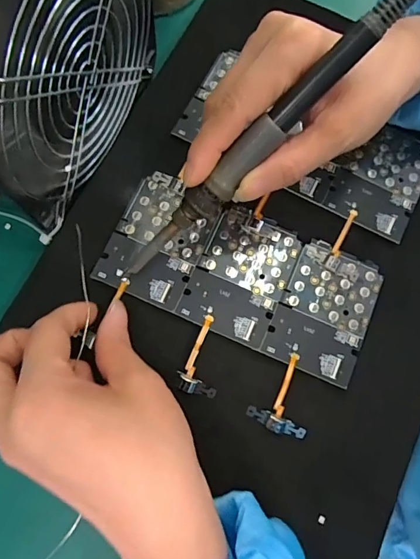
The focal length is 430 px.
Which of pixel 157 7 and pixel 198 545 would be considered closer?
pixel 198 545

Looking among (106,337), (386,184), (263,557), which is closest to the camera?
(263,557)

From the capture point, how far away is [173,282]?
26.7 centimetres

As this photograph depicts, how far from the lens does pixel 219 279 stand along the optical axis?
0.878 ft

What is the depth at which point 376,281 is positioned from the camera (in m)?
0.270

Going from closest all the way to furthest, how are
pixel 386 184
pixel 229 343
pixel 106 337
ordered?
pixel 106 337 → pixel 229 343 → pixel 386 184

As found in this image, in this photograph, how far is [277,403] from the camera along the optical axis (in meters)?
0.254

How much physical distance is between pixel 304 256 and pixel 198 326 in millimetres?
80

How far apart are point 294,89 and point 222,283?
0.389 feet

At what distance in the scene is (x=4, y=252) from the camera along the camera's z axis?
0.281m

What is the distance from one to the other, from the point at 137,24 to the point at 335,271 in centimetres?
18.9

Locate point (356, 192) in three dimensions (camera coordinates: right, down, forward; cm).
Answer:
(9.8, -5.8, 28.5)

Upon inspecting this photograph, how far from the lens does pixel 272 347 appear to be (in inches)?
10.23

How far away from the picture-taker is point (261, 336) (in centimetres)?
26.1

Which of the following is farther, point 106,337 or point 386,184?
point 386,184

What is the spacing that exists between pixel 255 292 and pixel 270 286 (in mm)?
10

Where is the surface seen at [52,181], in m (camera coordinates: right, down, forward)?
(-0.090, -0.056, 0.247)

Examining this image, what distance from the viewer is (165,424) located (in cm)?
19.4

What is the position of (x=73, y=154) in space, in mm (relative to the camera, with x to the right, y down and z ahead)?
(-78, -72, 249)

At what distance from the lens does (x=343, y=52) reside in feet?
0.610

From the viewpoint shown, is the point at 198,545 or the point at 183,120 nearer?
the point at 198,545

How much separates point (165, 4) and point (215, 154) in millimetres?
179

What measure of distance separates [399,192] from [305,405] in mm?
153
